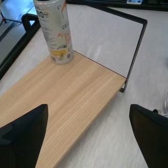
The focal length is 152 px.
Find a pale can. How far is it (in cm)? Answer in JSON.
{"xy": [54, 30], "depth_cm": 29.4}
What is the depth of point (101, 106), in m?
0.293
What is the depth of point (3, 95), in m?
0.338
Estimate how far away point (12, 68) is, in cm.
45.0
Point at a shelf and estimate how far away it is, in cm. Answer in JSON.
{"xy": [58, 102], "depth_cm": 30.9}
